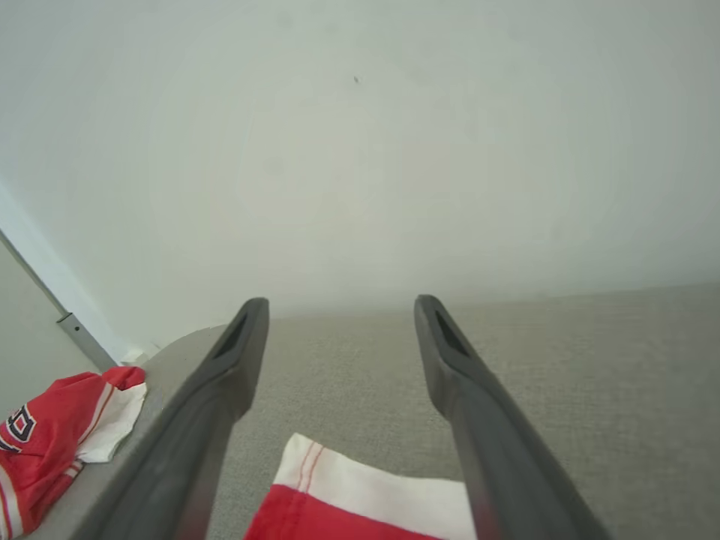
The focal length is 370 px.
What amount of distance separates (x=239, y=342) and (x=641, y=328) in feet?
0.944

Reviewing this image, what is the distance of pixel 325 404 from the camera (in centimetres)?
30.1

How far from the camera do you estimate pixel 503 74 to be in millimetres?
366

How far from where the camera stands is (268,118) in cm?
49.4

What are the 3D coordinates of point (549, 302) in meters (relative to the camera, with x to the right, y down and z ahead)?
(0.166, 0.029, 0.325)

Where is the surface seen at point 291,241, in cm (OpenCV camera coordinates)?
(-11.1, -4.5, 59.6)

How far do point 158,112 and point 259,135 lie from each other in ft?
0.607

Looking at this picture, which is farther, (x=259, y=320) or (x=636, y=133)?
(x=636, y=133)

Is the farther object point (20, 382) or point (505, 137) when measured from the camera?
point (20, 382)

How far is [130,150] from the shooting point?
62.3 cm

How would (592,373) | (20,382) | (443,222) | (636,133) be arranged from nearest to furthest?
(592,373) < (636,133) < (443,222) < (20,382)

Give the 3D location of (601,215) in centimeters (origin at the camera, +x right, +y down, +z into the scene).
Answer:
(26.4, -5.9, 40.3)

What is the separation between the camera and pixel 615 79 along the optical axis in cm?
33.5

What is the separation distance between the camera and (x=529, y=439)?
62 millimetres

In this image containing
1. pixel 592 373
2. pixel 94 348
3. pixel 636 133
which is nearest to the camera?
pixel 592 373

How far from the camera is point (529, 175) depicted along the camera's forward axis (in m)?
0.409

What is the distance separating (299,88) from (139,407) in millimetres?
426

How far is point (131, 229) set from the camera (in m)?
0.739

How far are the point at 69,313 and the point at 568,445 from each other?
1157mm

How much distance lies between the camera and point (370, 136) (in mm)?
453

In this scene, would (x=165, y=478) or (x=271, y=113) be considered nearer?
(x=165, y=478)

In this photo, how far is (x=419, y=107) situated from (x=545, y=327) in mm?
269

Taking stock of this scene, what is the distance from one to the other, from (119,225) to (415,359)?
71.9 cm
